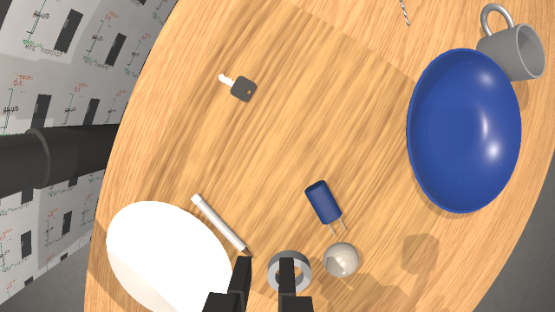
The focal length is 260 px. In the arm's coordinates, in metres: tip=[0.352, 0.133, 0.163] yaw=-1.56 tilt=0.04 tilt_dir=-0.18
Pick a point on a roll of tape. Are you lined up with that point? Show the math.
Roll of tape: pixel (298, 262)
Spot straight below the gripper: (271, 212)
Offset right in the picture ≈ 0.030 m
Offset up in the picture ≈ -0.051 m
Picture right, in the arm's axes = (cos(yaw), sin(yaw)) = (cos(-1.56), sin(-1.56)) = (0.011, -1.000)
Picture up, in the arm's axes = (-sin(yaw), cos(yaw)) = (1.000, 0.011)
Move = offset right × picture right + offset up × picture up = 0.030 × (0.011, -1.000) + (-0.051) × (1.000, 0.011) = (-0.051, -0.031) m
New position = tip + move = (0.352, 0.133) + (-0.051, -0.031) = (0.301, 0.102) m
Length of the move = √((-0.051)² + (-0.031)²) = 0.060 m
Lined up (within 0.02 m)? 0.060 ≥ 0.02, so no
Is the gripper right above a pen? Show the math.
Pen: pixel (220, 224)
Spot straight below the gripper: (271, 212)
Offset right in the picture ≈ -0.055 m
Offset up in the picture ≈ -0.012 m
Picture right, in the arm's axes = (cos(yaw), sin(yaw)) = (cos(-1.56), sin(-1.56)) = (0.011, -1.000)
Picture up, in the arm's axes = (-sin(yaw), cos(yaw)) = (1.000, 0.011)
Move = offset right × picture right + offset up × picture up = -0.055 × (0.011, -1.000) + (-0.012) × (1.000, 0.011) = (-0.013, 0.055) m
New position = tip + move = (0.352, 0.133) + (-0.013, 0.055) = (0.339, 0.188) m
Length of the move = √((-0.013)² + 0.055²) = 0.057 m
Lined up (within 0.02 m)? 0.057 ≥ 0.02, so no
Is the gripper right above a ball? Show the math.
Ball: pixel (341, 259)
Spot straight below the gripper: (271, 212)
Offset right in the picture ≈ 0.073 m
Offset up in the picture ≈ -0.039 m
Picture right, in the arm's axes = (cos(yaw), sin(yaw)) = (cos(-1.56), sin(-1.56)) = (0.011, -1.000)
Picture up, in the arm's axes = (-sin(yaw), cos(yaw)) = (1.000, 0.011)
Move = offset right × picture right + offset up × picture up = 0.073 × (0.011, -1.000) + (-0.039) × (1.000, 0.011) = (-0.038, -0.073) m
New position = tip + move = (0.352, 0.133) + (-0.038, -0.073) = (0.314, 0.060) m
Length of the move = √((-0.038)² + (-0.073)²) = 0.082 m
Lined up (within 0.02 m)? 0.082 ≥ 0.02, so no
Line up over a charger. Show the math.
Charger: pixel (323, 203)
Spot straight below the gripper: (271, 212)
Offset right in the picture ≈ 0.053 m
Offset up in the picture ≈ 0.017 m
Picture right, in the arm's axes = (cos(yaw), sin(yaw)) = (cos(-1.56), sin(-1.56)) = (0.011, -1.000)
Picture up, in the arm's axes = (-sin(yaw), cos(yaw)) = (1.000, 0.011)
Move = offset right × picture right + offset up × picture up = 0.053 × (0.011, -1.000) + 0.017 × (1.000, 0.011) = (0.018, -0.053) m
New position = tip + move = (0.352, 0.133) + (0.018, -0.053) = (0.370, 0.080) m
Length of the move = √(0.018² + (-0.053)²) = 0.056 m
Already lined up (within 0.02 m)? 0.056 ≥ 0.02, so no
